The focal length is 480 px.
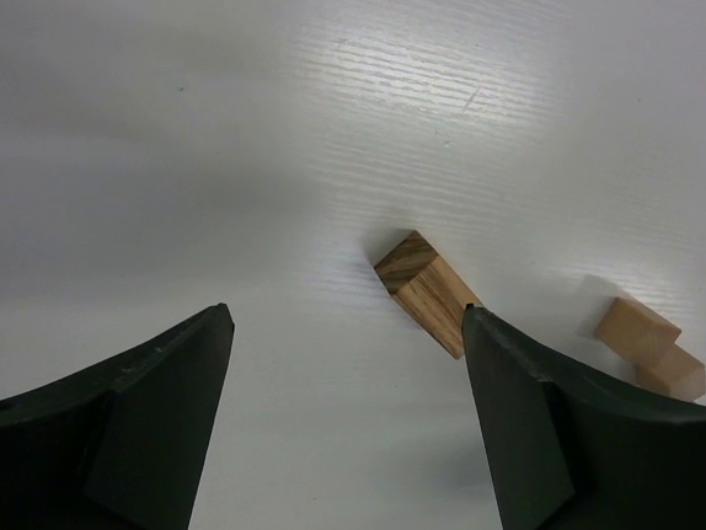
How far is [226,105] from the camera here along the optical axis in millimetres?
192

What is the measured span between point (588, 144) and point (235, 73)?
0.18 m

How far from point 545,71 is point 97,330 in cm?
23.8

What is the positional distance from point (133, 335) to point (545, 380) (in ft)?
0.65

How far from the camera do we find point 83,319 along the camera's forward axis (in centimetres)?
21.7

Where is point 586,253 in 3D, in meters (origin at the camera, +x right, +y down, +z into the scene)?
(0.137, -0.007, 0.278)

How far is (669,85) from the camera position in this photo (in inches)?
9.47

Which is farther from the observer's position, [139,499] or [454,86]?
[454,86]

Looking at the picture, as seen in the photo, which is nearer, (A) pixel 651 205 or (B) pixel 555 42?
(B) pixel 555 42

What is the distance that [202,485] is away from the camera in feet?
0.92

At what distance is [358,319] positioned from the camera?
0.840 ft

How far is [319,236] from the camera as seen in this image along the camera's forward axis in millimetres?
229

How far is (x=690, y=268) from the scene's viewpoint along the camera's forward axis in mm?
308

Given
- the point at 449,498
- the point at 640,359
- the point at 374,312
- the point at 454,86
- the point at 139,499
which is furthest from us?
the point at 449,498

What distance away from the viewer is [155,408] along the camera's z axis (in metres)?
0.10

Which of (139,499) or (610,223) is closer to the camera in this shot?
(139,499)

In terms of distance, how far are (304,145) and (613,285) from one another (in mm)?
214

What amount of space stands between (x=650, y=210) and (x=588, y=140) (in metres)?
0.07

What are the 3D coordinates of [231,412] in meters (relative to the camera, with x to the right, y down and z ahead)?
(-0.065, 0.079, 0.263)

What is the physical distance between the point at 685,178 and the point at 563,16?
0.13 m

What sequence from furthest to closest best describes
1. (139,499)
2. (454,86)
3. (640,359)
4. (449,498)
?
(449,498), (640,359), (454,86), (139,499)

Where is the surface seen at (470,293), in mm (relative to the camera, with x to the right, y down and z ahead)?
(57, 14, 232)

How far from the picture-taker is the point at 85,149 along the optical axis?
186 mm
